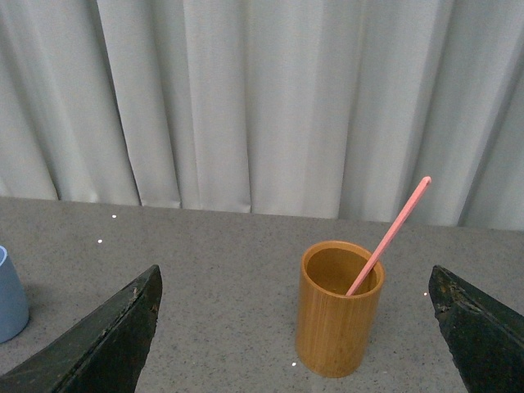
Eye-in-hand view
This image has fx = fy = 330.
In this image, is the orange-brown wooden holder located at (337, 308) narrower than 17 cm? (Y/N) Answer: Y.
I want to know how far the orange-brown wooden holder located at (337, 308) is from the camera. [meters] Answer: 0.302 m.
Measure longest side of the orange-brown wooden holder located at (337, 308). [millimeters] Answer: 148 mm.
